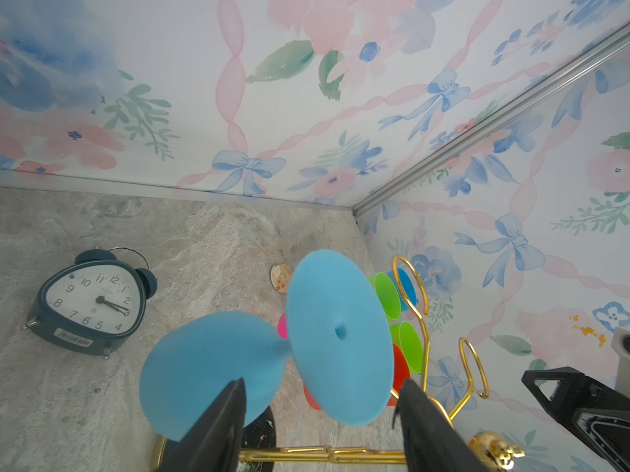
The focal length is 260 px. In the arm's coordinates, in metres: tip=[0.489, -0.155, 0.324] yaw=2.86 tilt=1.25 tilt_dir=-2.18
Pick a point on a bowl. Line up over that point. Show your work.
Bowl: pixel (203, 359)
Going straight down, the gripper lands at: (184, 424)
Offset right in the image ≈ -0.005 m (measured parallel to the ground, though from here the point appears right of the landing spot)
Offset up in the image ≈ 0.031 m
Image right, in the arm's axes = (cos(yaw), sin(yaw)) = (cos(2.86), sin(2.86)) = (-0.961, 0.278)
Image up, in the arm's axes = (-sin(yaw), cos(yaw)) = (-0.278, -0.961)
Move = offset right × image right + offset up × image up = -0.005 × (-0.961, 0.278) + 0.031 × (-0.278, -0.961) = (-0.004, -0.031) m
New position = tip + move = (0.489, -0.155) + (-0.004, -0.031) = (0.485, -0.186) m
Length of the move = √((-0.004)² + (-0.031)²) = 0.031 m
Already lined up (within 0.02 m)? 0.031 ≥ 0.02, so no
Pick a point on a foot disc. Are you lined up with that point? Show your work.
Foot disc: pixel (339, 334)
Going straight down, the gripper lands at: (184, 424)
Offset right in the image ≈ 0.021 m
Offset up in the image ≈ 0.028 m
Image right, in the arm's axes = (cos(yaw), sin(yaw)) = (cos(2.86), sin(2.86)) = (-0.961, 0.278)
Image up, in the arm's axes = (-sin(yaw), cos(yaw)) = (-0.278, -0.961)
Move = offset right × image right + offset up × image up = 0.021 × (-0.961, 0.278) + 0.028 × (-0.278, -0.961) = (-0.028, -0.021) m
New position = tip + move = (0.489, -0.155) + (-0.028, -0.021) = (0.461, -0.176) m
Length of the move = √((-0.028)² + (-0.021)²) = 0.035 m
Lined up (within 0.02 m)? 0.035 ≥ 0.02, so no
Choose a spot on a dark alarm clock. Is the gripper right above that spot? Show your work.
Dark alarm clock: pixel (91, 304)
Going straight down, the gripper lands at: (184, 424)
Offset right in the image ≈ -0.066 m
Offset up in the image ≈ 0.099 m
Image right, in the arm's axes = (cos(yaw), sin(yaw)) = (cos(2.86), sin(2.86)) = (-0.961, 0.278)
Image up, in the arm's axes = (-sin(yaw), cos(yaw)) = (-0.278, -0.961)
Move = offset right × image right + offset up × image up = -0.066 × (-0.961, 0.278) + 0.099 × (-0.278, -0.961) = (0.036, -0.113) m
New position = tip + move = (0.489, -0.155) + (0.036, -0.113) = (0.525, -0.268) m
Length of the move = √(0.036² + (-0.113)²) = 0.119 m
Lined up (within 0.02 m)? 0.119 ≥ 0.02, so no
